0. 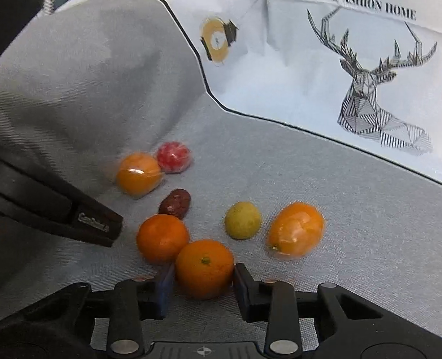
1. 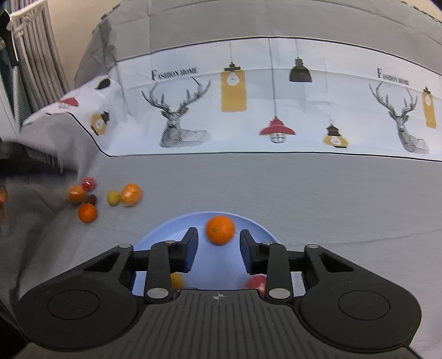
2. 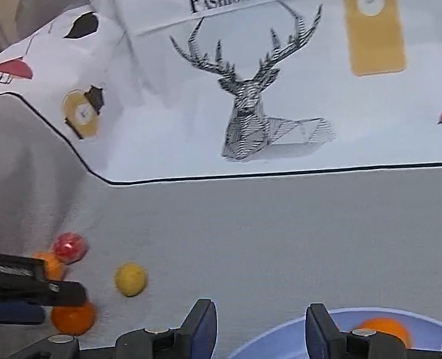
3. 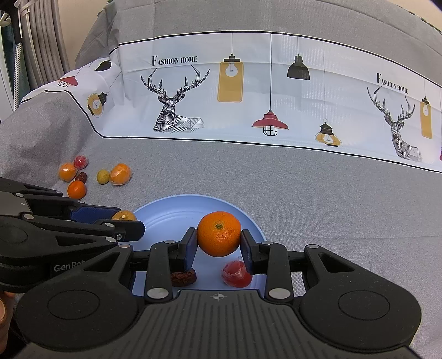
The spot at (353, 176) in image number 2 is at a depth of 39 cm.
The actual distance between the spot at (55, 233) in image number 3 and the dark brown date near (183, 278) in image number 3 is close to 15 cm.
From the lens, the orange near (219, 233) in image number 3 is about 14 cm away.
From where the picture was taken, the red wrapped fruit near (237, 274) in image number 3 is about 20 cm away.
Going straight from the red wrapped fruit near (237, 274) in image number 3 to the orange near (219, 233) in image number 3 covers 9 cm.
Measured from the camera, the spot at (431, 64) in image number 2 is 42 cm away.
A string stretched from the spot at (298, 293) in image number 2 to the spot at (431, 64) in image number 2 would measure 29 cm.
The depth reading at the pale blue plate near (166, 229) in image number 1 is 28 cm.
